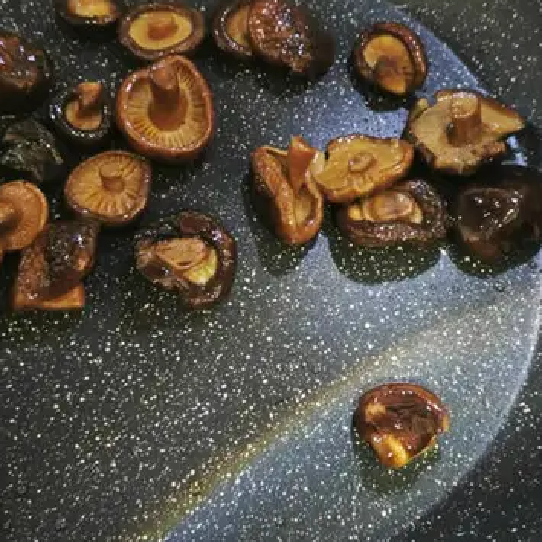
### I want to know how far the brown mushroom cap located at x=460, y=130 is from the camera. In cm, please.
41.9

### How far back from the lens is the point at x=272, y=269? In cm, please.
41.8

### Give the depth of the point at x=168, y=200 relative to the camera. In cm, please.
42.4

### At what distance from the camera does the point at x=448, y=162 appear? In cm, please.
41.7

